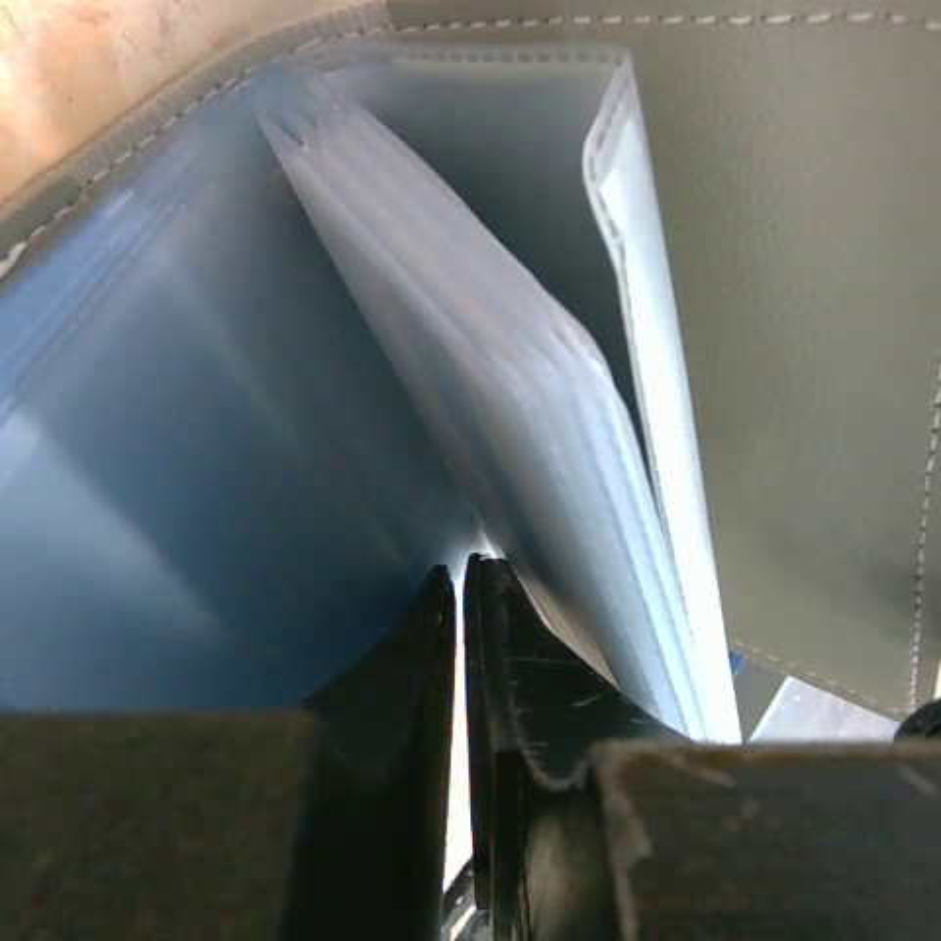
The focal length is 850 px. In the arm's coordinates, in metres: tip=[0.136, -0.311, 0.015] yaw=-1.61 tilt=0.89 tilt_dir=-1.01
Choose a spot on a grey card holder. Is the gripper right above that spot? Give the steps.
Grey card holder: at (838, 122)
Going straight down, the gripper lands at: (468, 580)
Error right in the image ≈ -0.007 m (as if seen from straight overhead; perspective puts the point's pixel right of the landing spot)
Error up in the image ≈ 0.076 m
Image right, in the arm's axes = (cos(yaw), sin(yaw)) = (cos(-1.61), sin(-1.61)) = (-0.039, -0.999)
Image up, in the arm's axes = (-sin(yaw), cos(yaw)) = (0.999, -0.039)
Move = error right × image right + error up × image up = -0.007 × (-0.039, -0.999) + 0.076 × (0.999, -0.039) = (0.076, 0.004) m
Goal = tip + move = (0.136, -0.311) + (0.076, 0.004) = (0.212, -0.307) m
Length of the move = √(0.076² + 0.004²) = 0.076 m
Lined up (within 0.02 m)? 0.076 ≥ 0.02, so no
